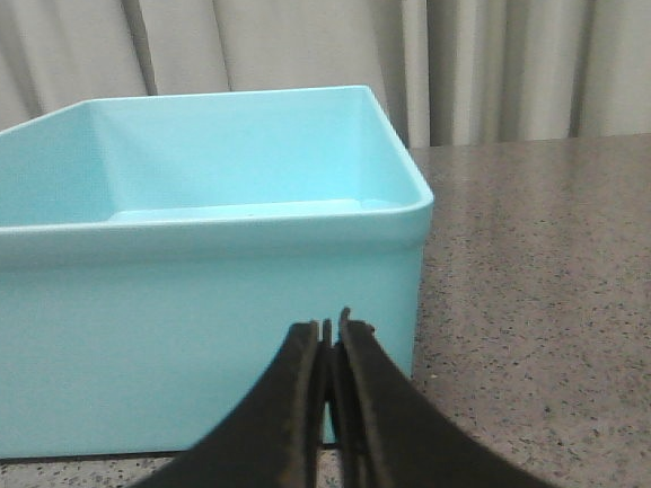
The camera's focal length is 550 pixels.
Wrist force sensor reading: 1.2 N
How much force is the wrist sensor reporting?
1.2 N
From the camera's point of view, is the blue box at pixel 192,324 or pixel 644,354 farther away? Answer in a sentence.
Between the blue box at pixel 192,324 and pixel 644,354, the one that lies farther from the camera is pixel 644,354.
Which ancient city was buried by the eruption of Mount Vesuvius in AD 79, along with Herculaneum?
Pompeii
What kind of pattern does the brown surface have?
Fine speckles, like granite
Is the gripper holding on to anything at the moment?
No, its dark fingers don't appear to be holding anything.
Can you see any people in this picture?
No, nobody is visible.
